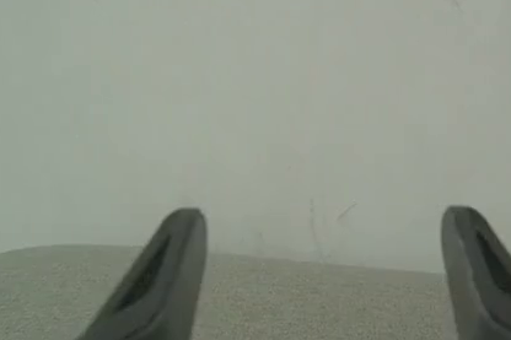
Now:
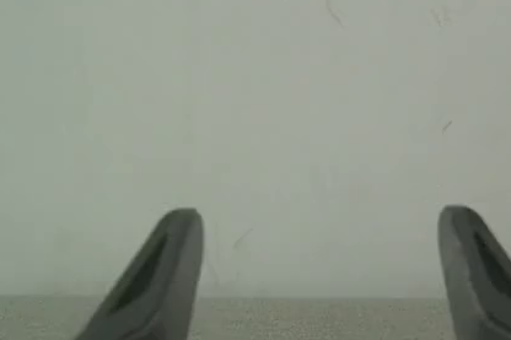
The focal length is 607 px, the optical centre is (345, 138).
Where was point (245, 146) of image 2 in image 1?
[358, 123]
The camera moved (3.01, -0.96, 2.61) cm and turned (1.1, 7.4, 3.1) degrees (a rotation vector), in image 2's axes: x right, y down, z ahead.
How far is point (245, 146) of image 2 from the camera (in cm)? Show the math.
In image 1: (358, 123)
Lens distortion: small
Without the rotation = (358, 123) rotated by (-1.1, -7.4, -3.1) degrees = (279, 136)
Disparity in x = 279 - 245 = 34 px
Pixels from centre = 279 - 345 = -66 px
Depth = (focal length * move right - pixels from centre * move ahead) / disparity = (607 * 3.01 - (-66) * 2.61) / 34 = (1827.07 - (-172.26)) / 34 = 1999.33 / 34 = 58.8 cm
